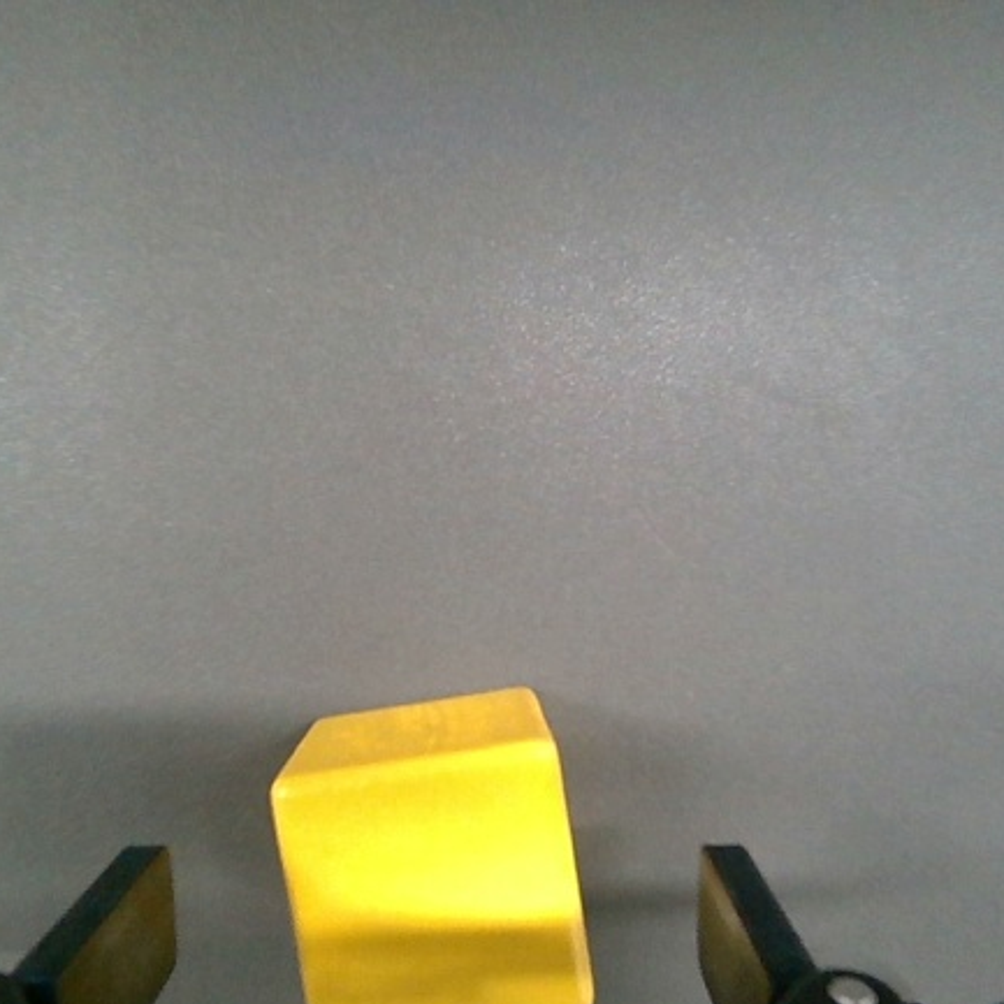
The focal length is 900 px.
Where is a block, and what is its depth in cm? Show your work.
Position in the image: (420, 812)
Edges: (291, 894), (572, 847)
Apparent span = √((572 - 291)² + (894 - 847)²) = 285 px
Actual span ≈ 4.6 cm
Depth = focal length · actual span / apparent span = 900 · 4.6 / 285 = 14.5 cm
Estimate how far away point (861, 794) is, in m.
0.21
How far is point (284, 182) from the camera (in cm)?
19.7
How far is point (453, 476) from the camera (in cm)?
20.0
